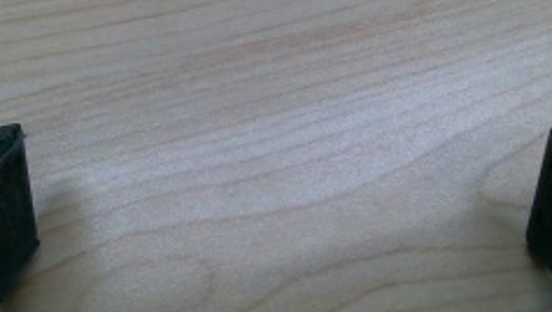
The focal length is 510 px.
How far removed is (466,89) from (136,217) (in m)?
0.075

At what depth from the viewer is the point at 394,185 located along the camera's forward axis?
10.4 centimetres

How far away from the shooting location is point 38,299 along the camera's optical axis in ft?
0.302

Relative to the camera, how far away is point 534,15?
12.1cm

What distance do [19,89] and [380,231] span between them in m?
0.082

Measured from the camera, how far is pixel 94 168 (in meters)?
0.101

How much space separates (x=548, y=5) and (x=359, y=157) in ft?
0.199

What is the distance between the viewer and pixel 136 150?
0.103 m

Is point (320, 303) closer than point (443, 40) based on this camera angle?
Yes

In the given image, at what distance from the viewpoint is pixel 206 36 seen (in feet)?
0.374

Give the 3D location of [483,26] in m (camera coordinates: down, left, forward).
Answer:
(-0.030, -0.047, 0.119)

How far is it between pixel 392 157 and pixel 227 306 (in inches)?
1.76

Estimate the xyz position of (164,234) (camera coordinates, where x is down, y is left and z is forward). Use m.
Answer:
(0.015, 0.022, 0.098)

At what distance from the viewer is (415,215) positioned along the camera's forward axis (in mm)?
103

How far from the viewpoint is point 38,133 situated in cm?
10.3

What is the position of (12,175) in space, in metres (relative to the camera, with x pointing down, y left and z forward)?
(0.003, 0.042, 0.077)

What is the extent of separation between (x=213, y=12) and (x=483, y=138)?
6.5 centimetres

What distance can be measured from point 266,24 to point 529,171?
0.064 metres

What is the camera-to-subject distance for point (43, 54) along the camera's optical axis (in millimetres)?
110

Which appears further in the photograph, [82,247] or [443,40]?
[443,40]
